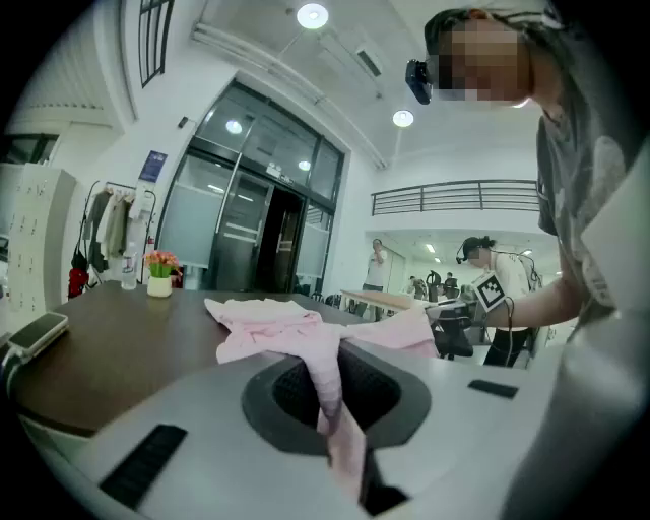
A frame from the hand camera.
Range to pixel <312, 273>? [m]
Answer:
about 3.83m
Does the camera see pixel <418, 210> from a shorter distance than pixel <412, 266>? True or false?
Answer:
true
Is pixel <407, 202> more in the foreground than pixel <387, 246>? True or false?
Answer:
true
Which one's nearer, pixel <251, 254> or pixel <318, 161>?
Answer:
pixel <251, 254>
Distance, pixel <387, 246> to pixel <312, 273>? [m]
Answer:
about 3.68m
